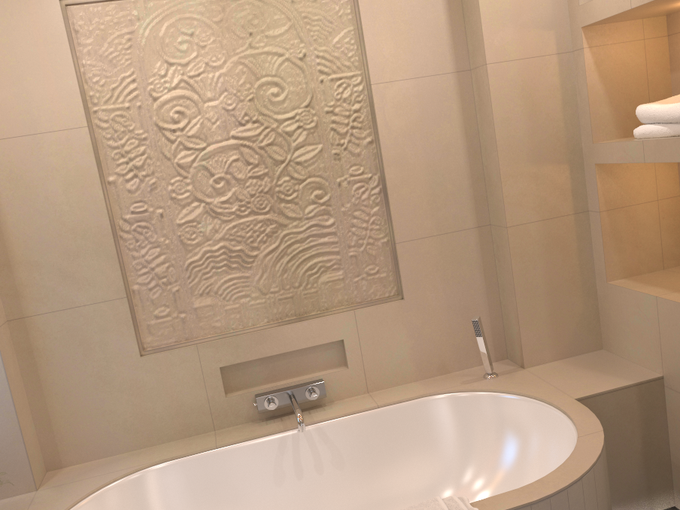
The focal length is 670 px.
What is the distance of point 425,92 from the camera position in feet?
8.78

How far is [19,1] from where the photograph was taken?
234 cm

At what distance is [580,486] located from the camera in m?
1.88

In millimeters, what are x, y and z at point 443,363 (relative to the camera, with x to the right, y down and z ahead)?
(443, 465, 2838)

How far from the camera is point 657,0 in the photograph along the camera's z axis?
214 centimetres

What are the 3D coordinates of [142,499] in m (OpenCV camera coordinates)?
(-0.71, 0.89, 2.42)

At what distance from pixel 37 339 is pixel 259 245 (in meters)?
0.88

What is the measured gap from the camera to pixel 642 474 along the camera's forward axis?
2.49 metres

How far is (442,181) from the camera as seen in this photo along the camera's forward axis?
8.98ft

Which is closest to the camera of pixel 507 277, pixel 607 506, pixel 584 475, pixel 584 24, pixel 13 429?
pixel 584 475

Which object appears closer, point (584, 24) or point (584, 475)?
point (584, 475)

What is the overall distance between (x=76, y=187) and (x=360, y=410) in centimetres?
136

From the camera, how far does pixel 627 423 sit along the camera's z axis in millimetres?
2443

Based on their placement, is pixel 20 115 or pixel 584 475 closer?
pixel 584 475

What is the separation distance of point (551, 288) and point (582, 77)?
2.79ft

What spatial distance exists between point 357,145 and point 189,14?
79cm

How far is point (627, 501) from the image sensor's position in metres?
2.49

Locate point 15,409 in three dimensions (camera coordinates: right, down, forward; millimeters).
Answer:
(-1135, 541, 2356)

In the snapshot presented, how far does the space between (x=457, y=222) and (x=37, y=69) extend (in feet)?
5.53

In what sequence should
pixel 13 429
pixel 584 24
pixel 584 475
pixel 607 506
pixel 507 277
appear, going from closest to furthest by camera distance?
pixel 584 475 → pixel 607 506 → pixel 13 429 → pixel 584 24 → pixel 507 277

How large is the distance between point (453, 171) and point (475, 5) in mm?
643

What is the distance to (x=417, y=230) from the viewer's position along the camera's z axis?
108 inches
